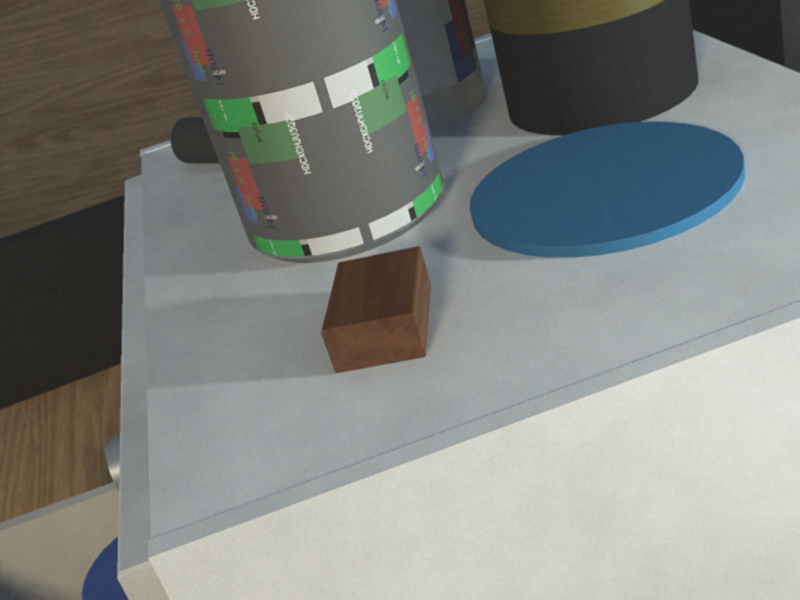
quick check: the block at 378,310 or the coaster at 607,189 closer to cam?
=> block
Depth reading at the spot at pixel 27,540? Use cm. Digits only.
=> 56.9
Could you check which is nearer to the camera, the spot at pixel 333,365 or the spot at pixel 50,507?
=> spot at pixel 333,365
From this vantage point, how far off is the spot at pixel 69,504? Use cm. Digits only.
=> 56.7
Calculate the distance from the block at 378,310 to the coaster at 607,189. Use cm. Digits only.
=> 9.7
